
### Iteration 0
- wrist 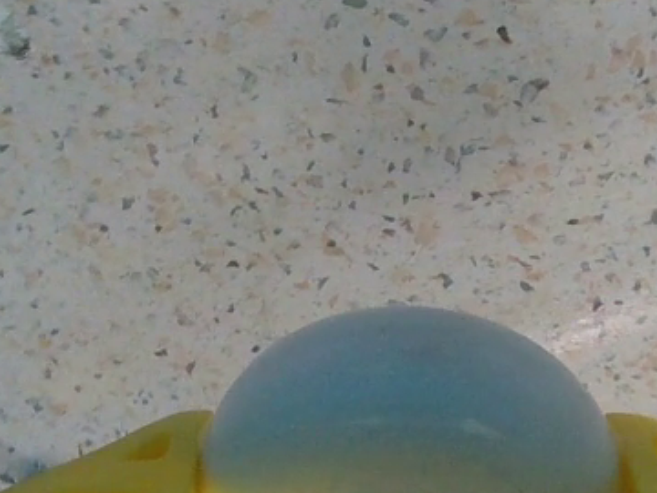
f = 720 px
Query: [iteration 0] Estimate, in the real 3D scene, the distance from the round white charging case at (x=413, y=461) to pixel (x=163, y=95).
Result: Around 105 mm.

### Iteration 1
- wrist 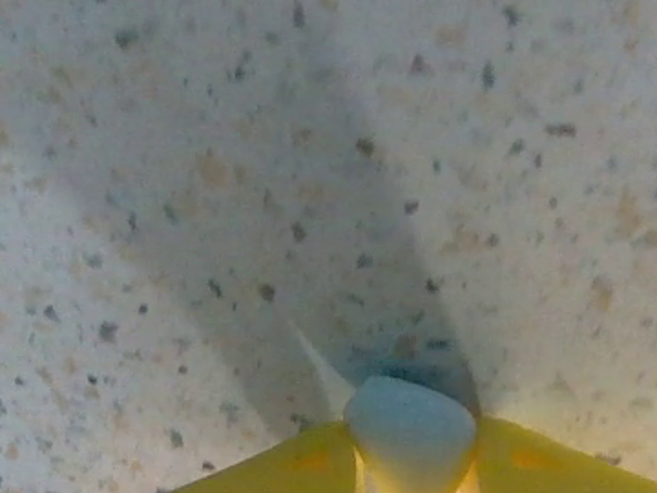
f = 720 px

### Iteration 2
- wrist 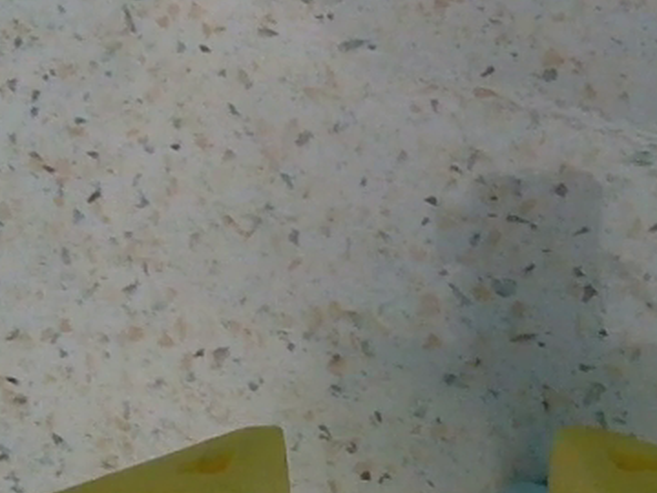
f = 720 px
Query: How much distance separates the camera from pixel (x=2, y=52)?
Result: The camera is 142 mm from pixel (x=2, y=52).
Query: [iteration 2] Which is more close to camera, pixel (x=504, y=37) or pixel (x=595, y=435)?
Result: Pixel (x=595, y=435), it seems.

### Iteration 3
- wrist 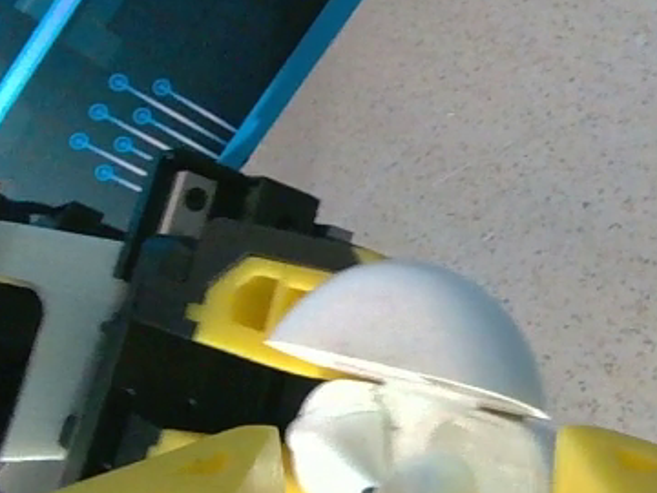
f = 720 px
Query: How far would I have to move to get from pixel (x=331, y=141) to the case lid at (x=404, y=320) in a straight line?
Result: Straight line: 554 mm.
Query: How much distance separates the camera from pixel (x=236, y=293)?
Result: Estimated at 145 mm.
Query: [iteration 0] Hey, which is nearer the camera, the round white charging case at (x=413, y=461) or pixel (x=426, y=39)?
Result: The round white charging case at (x=413, y=461), I think.
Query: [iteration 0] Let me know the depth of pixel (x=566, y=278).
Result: The camera is 147 mm from pixel (x=566, y=278).
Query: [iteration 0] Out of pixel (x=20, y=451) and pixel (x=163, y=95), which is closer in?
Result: The closer one is pixel (x=163, y=95).
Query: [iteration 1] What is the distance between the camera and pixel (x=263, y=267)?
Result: About 90 mm.
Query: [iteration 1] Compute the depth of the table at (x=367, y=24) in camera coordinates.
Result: Depth: 74 mm.
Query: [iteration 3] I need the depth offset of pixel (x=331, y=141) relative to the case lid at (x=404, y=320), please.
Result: Pixel (x=331, y=141) is farther by 544 mm.
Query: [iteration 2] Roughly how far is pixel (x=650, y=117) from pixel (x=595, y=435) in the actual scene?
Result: The distance is about 56 mm.
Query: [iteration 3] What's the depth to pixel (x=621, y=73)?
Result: The depth is 425 mm.
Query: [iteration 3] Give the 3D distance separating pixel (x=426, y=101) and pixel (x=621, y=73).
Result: About 173 mm apart.
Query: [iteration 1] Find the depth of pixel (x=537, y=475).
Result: 75 mm.
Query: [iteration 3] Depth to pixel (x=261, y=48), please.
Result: 779 mm, roughly.
